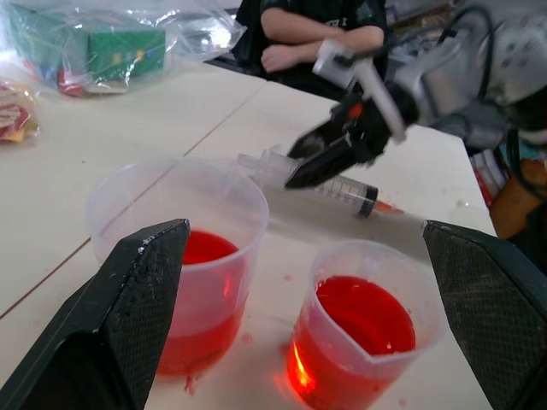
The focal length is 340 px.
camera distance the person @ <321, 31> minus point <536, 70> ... 73.4 centimetres
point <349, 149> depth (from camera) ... 29.1 centimetres
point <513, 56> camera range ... 25.2 centimetres
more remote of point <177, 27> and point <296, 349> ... Point <177, 27>
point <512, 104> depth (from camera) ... 27.7 centimetres
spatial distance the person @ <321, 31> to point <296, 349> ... 100.1 centimetres
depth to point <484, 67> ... 26.3 centimetres
